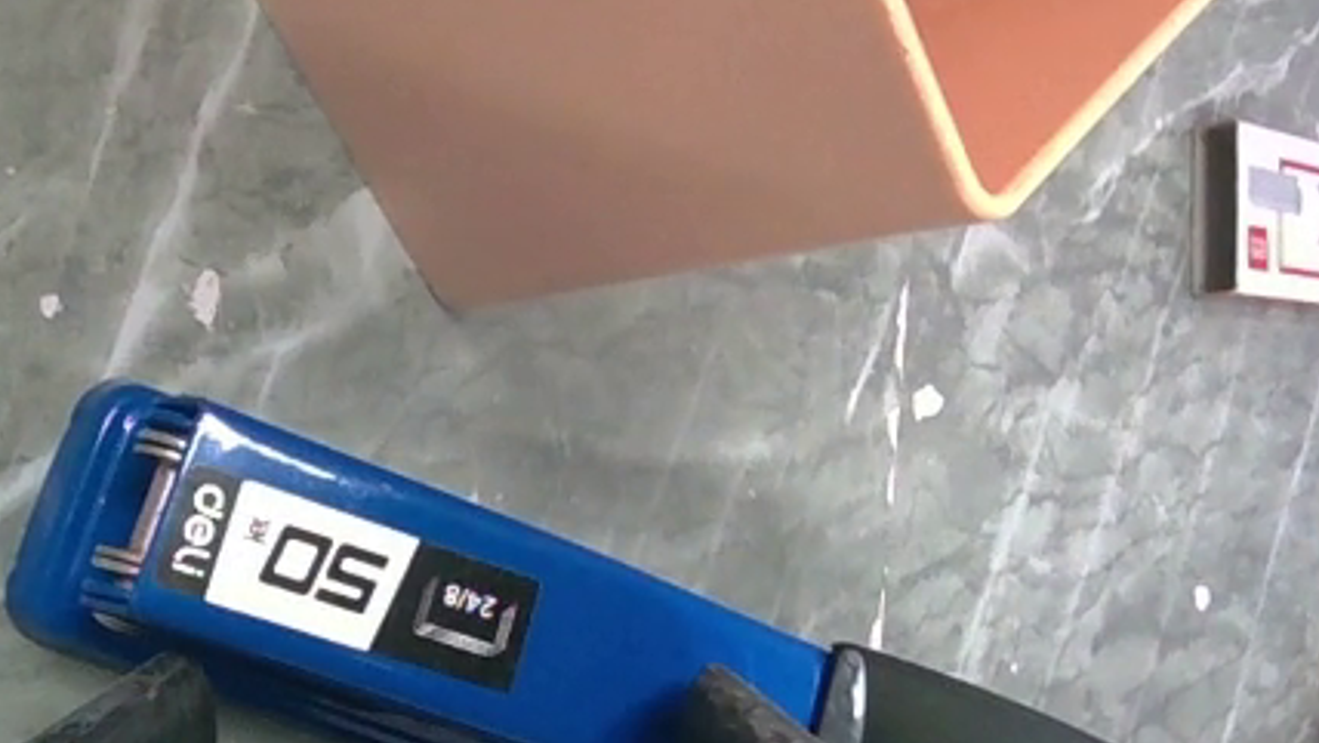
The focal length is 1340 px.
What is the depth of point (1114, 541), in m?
0.291
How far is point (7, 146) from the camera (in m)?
0.155
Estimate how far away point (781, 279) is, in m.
0.229
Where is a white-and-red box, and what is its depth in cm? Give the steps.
Pixel: (1286, 189)
Opposite edges: (1279, 297), (1287, 134)
Size in pixels = sqrt((1287 - 1279)**2 + (297 - 134)**2) = 163 px
True size ~ 3.9 cm
Depth = focal length * true size / size in pixels = 1340 * 3.9 / 163 = 32.1 cm
